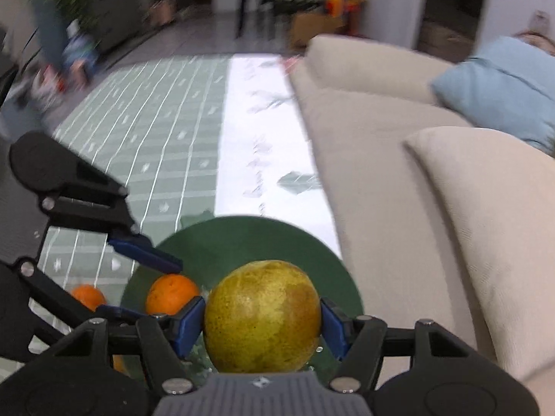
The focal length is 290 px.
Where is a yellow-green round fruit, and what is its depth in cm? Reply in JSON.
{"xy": [263, 314], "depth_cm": 11.3}
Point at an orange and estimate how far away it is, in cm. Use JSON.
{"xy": [171, 292], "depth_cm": 18.7}
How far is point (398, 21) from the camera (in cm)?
156.5
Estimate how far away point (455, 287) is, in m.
0.300
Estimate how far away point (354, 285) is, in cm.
22.1
